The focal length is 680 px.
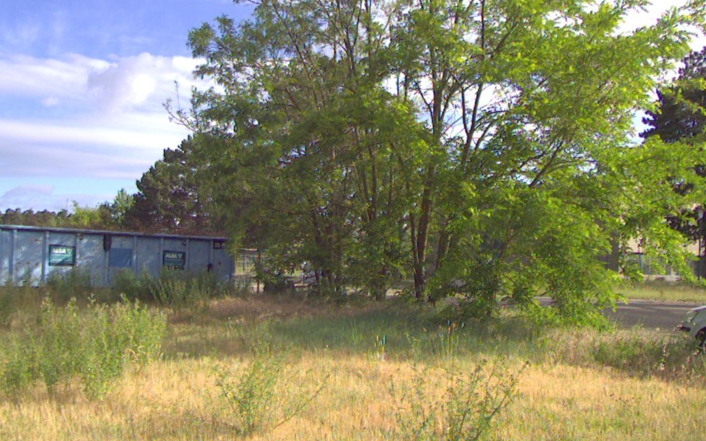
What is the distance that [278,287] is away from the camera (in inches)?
690

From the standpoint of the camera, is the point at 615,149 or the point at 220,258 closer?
the point at 615,149

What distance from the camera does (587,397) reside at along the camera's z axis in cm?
784

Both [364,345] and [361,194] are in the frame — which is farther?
[361,194]

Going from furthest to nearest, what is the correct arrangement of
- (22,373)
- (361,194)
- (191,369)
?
(361,194), (191,369), (22,373)

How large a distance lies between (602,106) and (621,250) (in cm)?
239

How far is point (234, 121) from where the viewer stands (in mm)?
14441

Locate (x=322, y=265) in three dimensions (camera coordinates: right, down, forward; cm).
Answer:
(-67, 93, 1439)

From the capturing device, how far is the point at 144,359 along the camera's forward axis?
7380mm

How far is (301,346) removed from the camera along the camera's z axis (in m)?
9.87

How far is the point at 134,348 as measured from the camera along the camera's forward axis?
7.62 m

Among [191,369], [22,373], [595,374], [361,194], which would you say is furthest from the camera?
[361,194]

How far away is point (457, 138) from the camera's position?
1367 centimetres

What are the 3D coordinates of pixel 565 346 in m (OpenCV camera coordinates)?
(3.23, 1.88, 10.78)

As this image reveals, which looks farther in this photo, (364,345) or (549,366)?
(364,345)

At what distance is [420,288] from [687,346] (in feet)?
15.6

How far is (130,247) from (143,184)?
62.8m

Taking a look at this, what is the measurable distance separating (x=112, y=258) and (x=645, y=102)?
40.8ft

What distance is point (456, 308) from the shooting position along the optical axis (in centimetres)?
1182

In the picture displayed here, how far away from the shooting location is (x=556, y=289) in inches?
415

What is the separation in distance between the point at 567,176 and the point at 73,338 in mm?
10406

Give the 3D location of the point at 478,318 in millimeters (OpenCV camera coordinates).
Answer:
(2123, 1634, 11850)

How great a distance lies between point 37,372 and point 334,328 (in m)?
5.43
